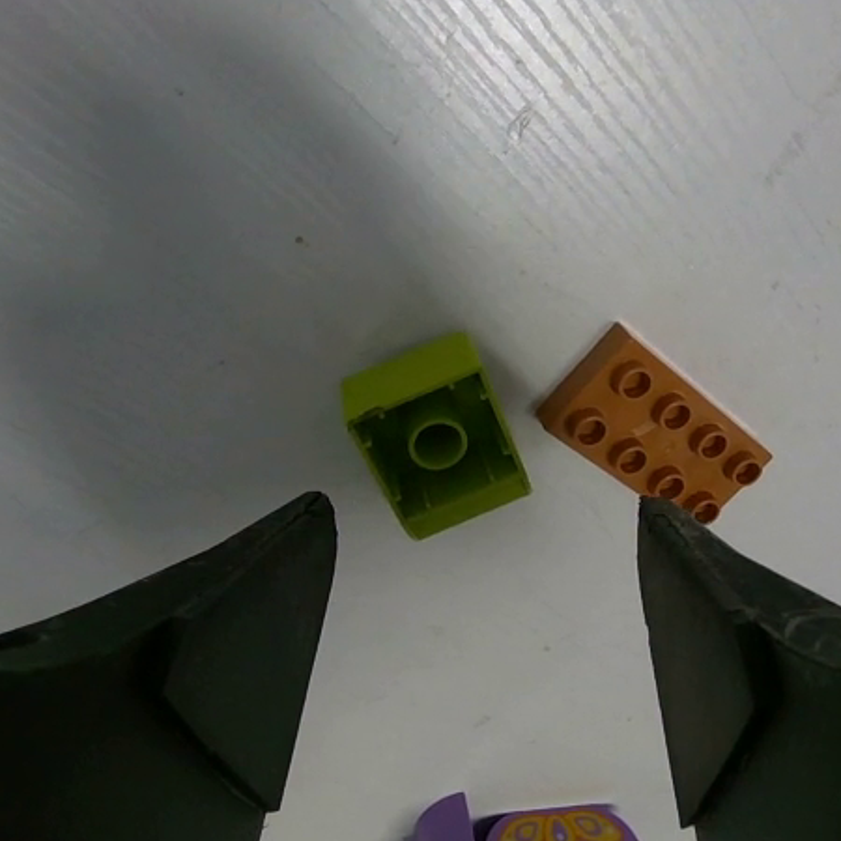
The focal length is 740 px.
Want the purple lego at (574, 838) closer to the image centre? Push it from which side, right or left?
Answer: Right.
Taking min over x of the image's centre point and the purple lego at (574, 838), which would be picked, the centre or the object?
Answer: The centre.
